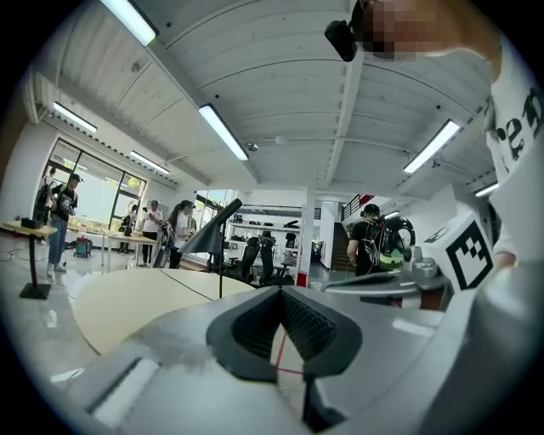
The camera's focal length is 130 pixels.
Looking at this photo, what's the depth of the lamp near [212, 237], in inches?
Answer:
~15.8 in
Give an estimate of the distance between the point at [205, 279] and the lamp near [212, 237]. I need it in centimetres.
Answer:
~55.1 cm
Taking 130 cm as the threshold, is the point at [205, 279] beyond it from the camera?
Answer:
No
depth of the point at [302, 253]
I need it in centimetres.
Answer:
~255.5 cm
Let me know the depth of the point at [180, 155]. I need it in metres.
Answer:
~2.212 m
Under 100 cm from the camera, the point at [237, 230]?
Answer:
No
